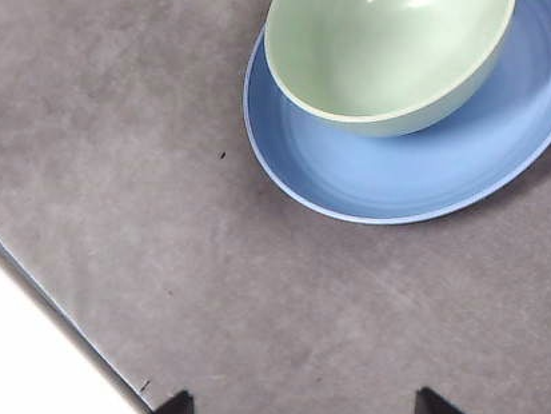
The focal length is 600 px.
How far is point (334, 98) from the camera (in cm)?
37.5
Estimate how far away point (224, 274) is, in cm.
37.8
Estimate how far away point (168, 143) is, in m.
0.43
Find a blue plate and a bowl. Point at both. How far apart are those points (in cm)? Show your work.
Blue plate: pixel (426, 174), depth ≈ 34.6 cm
Bowl: pixel (384, 36), depth ≈ 38.0 cm
Gap in the image plane ≈ 9.4 cm
Depth gap = 38.0 − 34.6 = 3.4 cm
Total distance = √(gap in the image plane² + depth gap²) = √(9.4² + 3.4²) = 10.0 cm
